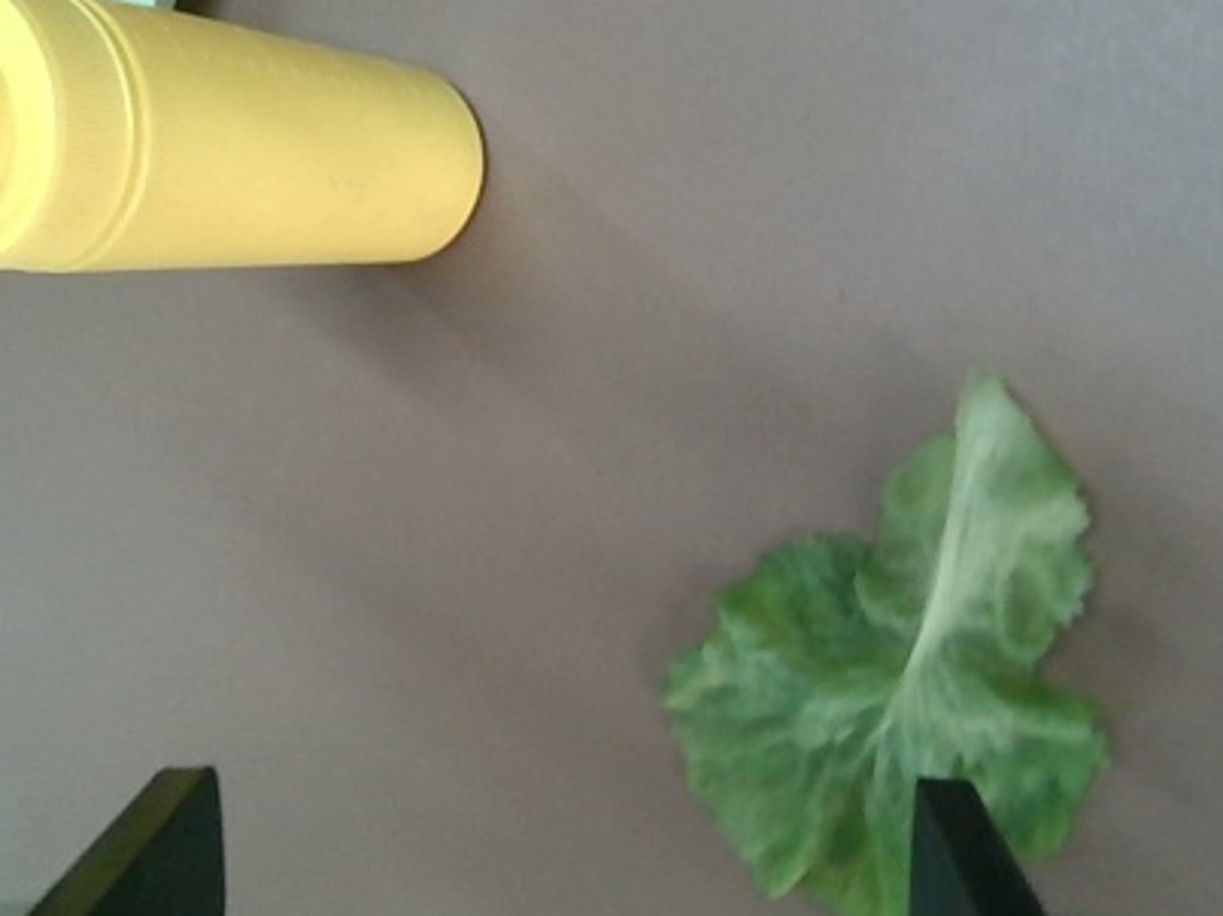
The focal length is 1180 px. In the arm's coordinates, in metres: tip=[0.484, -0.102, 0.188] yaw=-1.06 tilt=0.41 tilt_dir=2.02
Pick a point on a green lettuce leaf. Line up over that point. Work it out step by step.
Green lettuce leaf: at (863, 671)
Going straight down, the gripper lands at: (875, 524)
Gap right in the image ~ -0.001 m
Gap up in the image ~ -0.040 m
Image right, in the arm's axes = (cos(yaw), sin(yaw)) = (cos(-1.06), sin(-1.06)) = (0.489, -0.872)
Image up, in the arm's axes = (-sin(yaw), cos(yaw)) = (0.872, 0.489)
Move = gap right * image right + gap up * image up = -0.001 * (0.489, -0.872) + (-0.040) * (0.872, 0.489) = (-0.035, -0.019) m
Goal = tip + move = (0.484, -0.102) + (-0.035, -0.019) = (0.449, -0.121) m
Length of the move = sqrt((-0.035)**2 + (-0.019)**2) = 0.040 m
Already lined up (within 0.02 m)? 0.040 >= 0.02, so no
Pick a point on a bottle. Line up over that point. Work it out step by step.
Bottle: at (25, 125)
Going straight down, the gripper lands at: (875, 524)
Gap right in the image ~ -0.135 m
Gap up in the image ~ 0.104 m
Image right, in the arm's axes = (cos(yaw), sin(yaw)) = (cos(-1.06), sin(-1.06)) = (0.489, -0.872)
Image up, in the arm's axes = (-sin(yaw), cos(yaw)) = (0.872, 0.489)
Move = gap right * image right + gap up * image up = -0.135 * (0.489, -0.872) + 0.104 * (0.872, 0.489) = (0.025, 0.169) m
Goal = tip + move = (0.484, -0.102) + (0.025, 0.169) = (0.509, 0.067) m
Length of the move = sqrt(0.025**2 + 0.169**2) = 0.171 m
Already lined up (within 0.02 m)? 0.171 >= 0.02, so no
